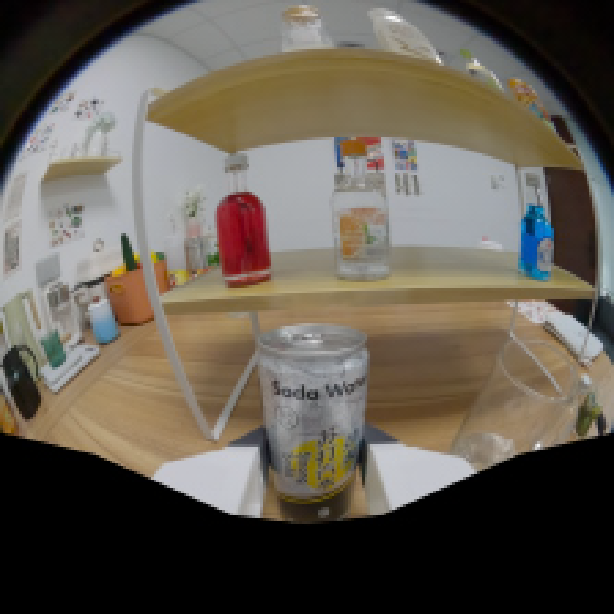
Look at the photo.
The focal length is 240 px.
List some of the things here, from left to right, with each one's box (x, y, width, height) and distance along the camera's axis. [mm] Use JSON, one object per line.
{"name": "orange basket", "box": [104, 260, 66, 63], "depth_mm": 503}
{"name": "red liquid bottle", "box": [217, 154, 54, 134], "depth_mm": 153}
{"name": "clear glass bottle", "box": [332, 140, 57, 140], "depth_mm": 135}

